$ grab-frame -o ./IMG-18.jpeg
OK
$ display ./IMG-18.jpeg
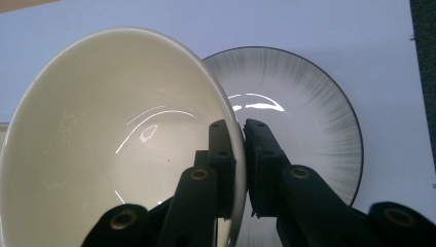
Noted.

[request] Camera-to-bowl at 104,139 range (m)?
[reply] 0.153 metres, roughly.
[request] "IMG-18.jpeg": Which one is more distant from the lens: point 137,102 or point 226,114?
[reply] Point 137,102, by depth.
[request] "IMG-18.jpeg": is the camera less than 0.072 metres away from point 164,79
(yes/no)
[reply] no
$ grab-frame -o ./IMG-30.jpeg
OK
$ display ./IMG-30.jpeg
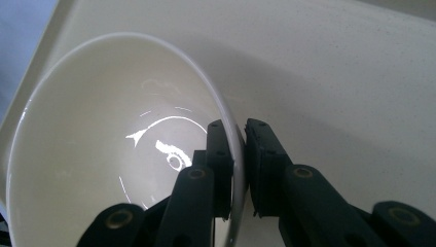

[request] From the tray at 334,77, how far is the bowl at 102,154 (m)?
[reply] Somewhere around 0.142 metres.
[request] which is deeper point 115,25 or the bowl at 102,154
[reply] Point 115,25, it's more distant.
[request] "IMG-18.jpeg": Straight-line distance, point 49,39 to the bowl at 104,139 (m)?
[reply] My estimate is 0.288 metres.
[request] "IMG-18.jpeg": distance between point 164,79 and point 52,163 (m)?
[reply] Around 0.092 metres, point to point.
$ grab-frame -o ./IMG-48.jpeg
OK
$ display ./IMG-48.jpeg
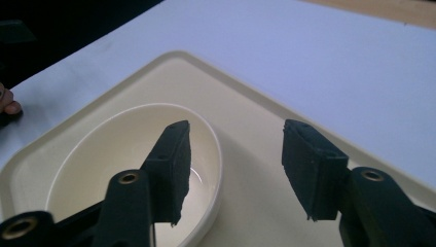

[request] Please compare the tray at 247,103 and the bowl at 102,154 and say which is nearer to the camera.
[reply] Pretty sure it's the bowl.
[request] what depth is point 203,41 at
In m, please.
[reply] I'd estimate 0.341 metres.
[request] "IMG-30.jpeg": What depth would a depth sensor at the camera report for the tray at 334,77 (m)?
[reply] Roughly 0.118 metres.
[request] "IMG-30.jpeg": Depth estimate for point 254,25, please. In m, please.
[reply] Its depth is about 0.138 metres.
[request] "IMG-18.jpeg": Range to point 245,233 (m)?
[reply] Close to 0.192 metres.
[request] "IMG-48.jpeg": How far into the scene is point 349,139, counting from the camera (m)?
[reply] The camera is 0.199 metres from point 349,139.
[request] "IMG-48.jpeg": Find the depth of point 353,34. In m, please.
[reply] It's roughly 0.281 metres from the lens.
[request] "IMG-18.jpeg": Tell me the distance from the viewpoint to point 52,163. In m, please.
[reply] Depth: 0.141 metres.
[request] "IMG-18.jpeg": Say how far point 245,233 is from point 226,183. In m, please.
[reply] My estimate is 0.144 metres.
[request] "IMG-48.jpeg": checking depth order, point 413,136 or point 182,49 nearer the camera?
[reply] Point 413,136, it seems.
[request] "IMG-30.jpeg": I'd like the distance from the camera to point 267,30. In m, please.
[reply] Maybe 0.134 metres.
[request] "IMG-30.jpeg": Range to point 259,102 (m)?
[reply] Point 259,102 sits about 0.132 metres away.
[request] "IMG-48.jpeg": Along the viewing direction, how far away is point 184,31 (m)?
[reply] It's 0.371 metres away.
